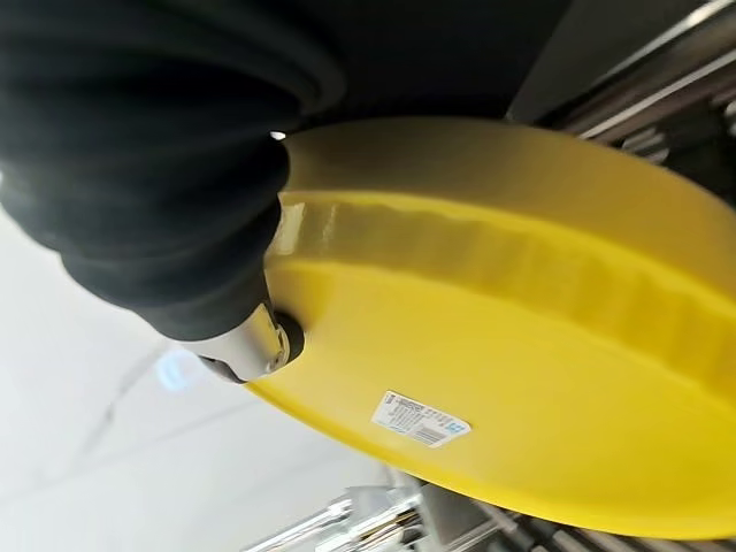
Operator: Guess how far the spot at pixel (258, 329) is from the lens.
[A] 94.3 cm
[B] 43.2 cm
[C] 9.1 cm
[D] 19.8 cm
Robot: [C] 9.1 cm
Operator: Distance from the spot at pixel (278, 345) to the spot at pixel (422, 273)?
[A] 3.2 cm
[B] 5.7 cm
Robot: [B] 5.7 cm
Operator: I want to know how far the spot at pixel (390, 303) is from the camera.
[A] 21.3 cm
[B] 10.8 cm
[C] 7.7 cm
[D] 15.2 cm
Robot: [B] 10.8 cm
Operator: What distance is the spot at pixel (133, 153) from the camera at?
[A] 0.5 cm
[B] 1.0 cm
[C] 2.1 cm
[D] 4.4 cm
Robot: [D] 4.4 cm
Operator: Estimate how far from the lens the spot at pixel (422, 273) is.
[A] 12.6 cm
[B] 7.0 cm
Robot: [B] 7.0 cm
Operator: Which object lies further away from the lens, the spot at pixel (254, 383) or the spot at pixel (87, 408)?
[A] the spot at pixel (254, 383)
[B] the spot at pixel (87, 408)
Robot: [B] the spot at pixel (87, 408)
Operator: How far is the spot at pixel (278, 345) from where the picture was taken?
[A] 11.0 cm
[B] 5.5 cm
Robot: [A] 11.0 cm
